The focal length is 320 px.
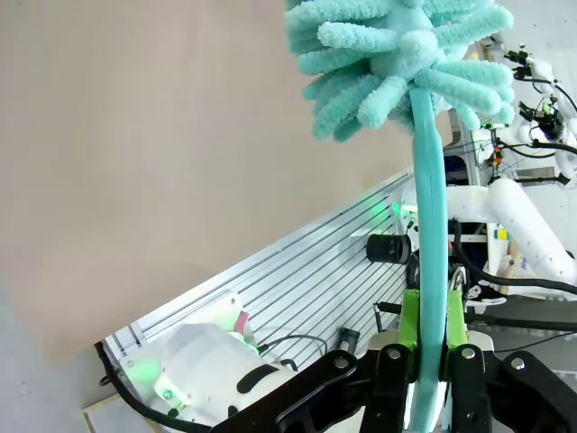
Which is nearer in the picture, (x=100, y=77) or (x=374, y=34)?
(x=374, y=34)

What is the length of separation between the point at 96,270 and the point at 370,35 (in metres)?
0.329

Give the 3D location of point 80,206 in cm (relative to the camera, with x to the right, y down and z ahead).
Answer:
(-22.0, -2.8, 28.4)

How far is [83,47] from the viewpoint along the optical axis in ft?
0.865

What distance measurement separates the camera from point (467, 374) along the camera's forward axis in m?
0.083

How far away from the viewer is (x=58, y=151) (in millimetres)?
256

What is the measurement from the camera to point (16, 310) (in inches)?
8.31

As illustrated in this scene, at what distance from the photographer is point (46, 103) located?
23.6 centimetres

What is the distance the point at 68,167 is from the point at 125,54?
16.2 centimetres

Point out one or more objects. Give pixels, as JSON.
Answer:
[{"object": "fluffy teal duster", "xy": [398, 54]}]

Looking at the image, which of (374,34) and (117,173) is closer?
(374,34)

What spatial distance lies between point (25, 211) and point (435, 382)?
33.2 centimetres

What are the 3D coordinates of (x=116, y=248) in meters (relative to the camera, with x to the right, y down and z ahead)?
(-0.198, 0.017, 0.325)

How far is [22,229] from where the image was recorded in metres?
0.223

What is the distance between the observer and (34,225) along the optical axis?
23.5cm

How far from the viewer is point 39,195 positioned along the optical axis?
239mm

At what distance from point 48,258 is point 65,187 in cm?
7.2
